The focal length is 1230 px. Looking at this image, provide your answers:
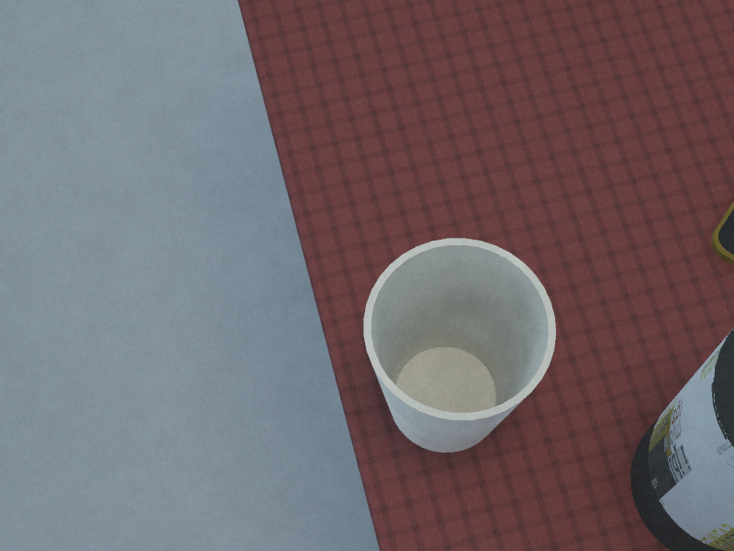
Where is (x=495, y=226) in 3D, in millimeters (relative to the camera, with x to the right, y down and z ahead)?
(65, -25, 625)

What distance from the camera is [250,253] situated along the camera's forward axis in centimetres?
148.4

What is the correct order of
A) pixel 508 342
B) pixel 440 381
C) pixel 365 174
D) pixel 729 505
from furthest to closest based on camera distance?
pixel 365 174 → pixel 440 381 → pixel 508 342 → pixel 729 505

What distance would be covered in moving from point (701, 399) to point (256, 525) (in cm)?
97.1

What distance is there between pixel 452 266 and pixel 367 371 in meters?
0.10

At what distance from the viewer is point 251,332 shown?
1.45 meters

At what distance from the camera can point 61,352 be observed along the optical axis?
1.44 meters

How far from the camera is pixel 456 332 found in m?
0.58

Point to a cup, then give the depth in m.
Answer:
(457, 340), 0.589 m

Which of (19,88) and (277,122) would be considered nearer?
(277,122)

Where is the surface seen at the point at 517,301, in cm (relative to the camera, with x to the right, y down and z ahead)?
(6.4, 1.1, 52.5)

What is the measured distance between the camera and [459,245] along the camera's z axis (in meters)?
0.51

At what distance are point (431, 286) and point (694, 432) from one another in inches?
5.20

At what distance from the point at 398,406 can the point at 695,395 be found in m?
0.12

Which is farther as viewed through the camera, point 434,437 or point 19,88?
point 19,88

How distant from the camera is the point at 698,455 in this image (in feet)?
1.53

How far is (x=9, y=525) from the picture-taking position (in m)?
1.36

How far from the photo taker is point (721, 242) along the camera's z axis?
0.61 m
